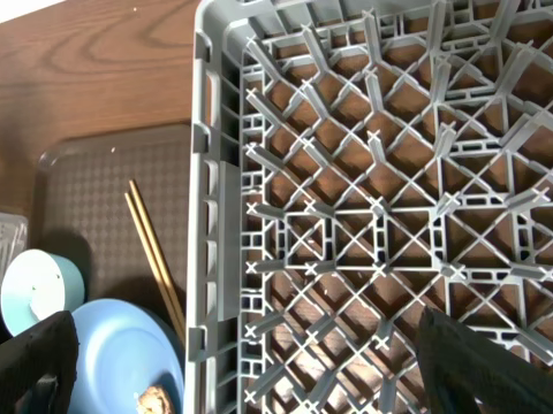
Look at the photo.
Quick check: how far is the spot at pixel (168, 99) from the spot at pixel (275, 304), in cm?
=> 29.8 cm
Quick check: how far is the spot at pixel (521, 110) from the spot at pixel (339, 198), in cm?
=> 17.6 cm
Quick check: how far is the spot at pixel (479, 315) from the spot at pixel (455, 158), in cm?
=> 14.2 cm
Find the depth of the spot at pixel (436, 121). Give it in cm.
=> 36.1 cm
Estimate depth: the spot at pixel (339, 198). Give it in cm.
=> 38.9 cm
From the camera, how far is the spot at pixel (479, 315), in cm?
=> 33.6 cm
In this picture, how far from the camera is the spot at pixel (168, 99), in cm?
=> 48.7 cm
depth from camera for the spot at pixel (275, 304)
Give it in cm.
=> 40.0 cm
